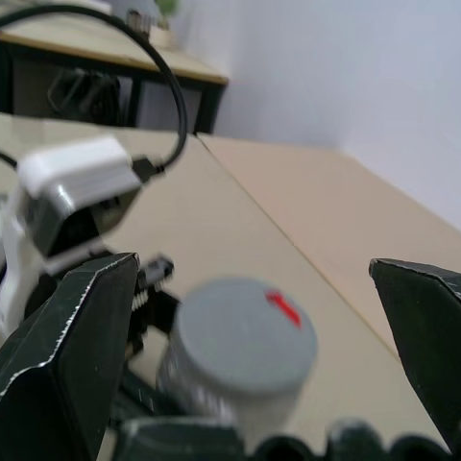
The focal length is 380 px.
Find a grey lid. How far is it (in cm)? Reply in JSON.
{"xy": [250, 346], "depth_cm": 13.1}
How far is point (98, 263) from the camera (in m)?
0.083
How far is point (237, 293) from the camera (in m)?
0.150
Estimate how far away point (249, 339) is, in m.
0.133
